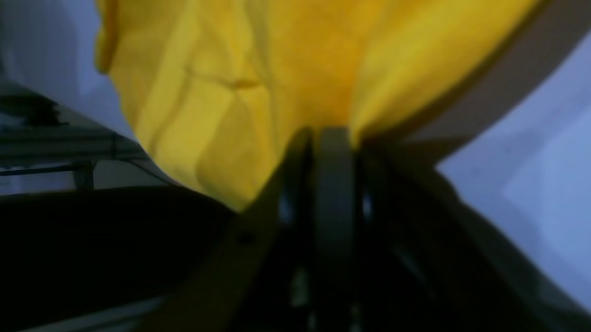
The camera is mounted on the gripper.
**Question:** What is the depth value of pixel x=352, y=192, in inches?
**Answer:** About 3.7 inches.

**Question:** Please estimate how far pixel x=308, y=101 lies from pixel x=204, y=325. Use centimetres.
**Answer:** Looks like 6.6 centimetres.

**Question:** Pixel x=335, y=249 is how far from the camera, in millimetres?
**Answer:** 91 millimetres.

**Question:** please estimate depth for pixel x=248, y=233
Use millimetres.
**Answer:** Somewhere near 86 millimetres.

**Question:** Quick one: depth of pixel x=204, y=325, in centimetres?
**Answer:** 6.7 centimetres.

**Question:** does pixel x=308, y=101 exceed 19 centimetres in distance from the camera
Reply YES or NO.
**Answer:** NO

